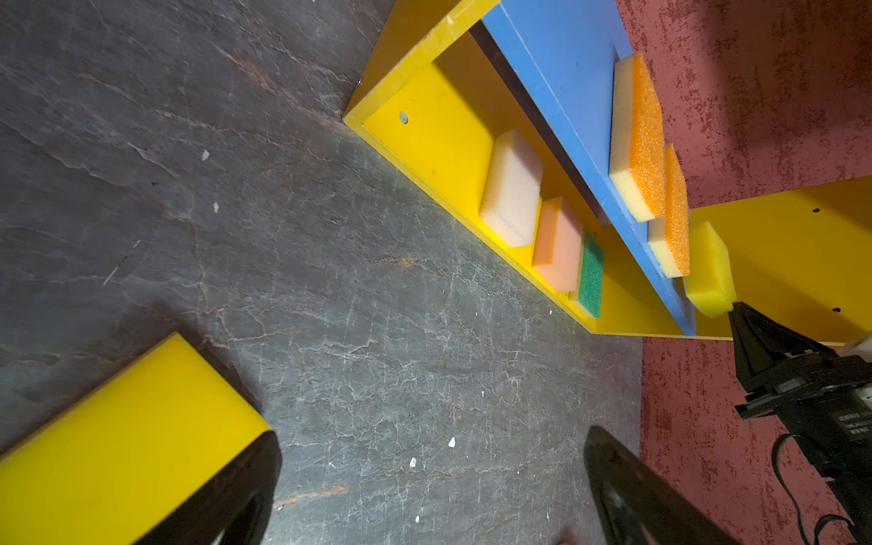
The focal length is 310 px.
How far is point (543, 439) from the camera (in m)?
0.407
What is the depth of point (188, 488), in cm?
14.5
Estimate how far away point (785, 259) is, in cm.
39.9
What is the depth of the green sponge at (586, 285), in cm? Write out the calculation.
Actual size ≈ 12.2 cm
Endpoints: (584, 315), (590, 234)
Apparent size = sqrt((590 - 584)^2 + (315 - 234)^2) = 81 px
Distance = focal length * actual size / apparent size = 310 * 12.2 / 81 = 46.7 cm
